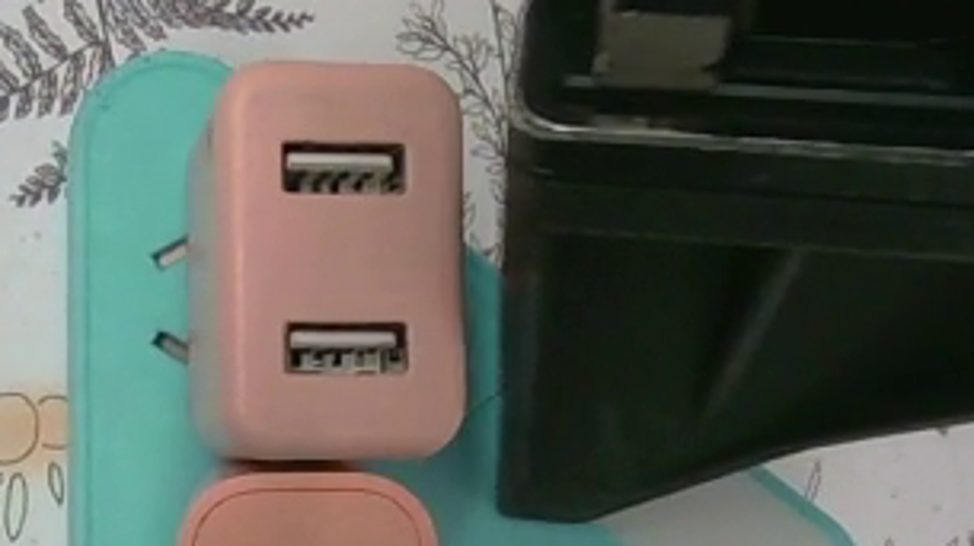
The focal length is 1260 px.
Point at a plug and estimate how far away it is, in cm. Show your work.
Position in the image: (327, 199)
Edge pixels: (327, 65), (327, 458)
Size in the image = 458 − 65 = 393 px
Physical size ≈ 3.9 cm
Depth = focal length × physical size ÷ size in the image = 1260 × 3.9 ÷ 393 = 12.5 cm
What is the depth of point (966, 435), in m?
0.260
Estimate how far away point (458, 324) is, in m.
0.129
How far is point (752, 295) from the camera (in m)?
0.122
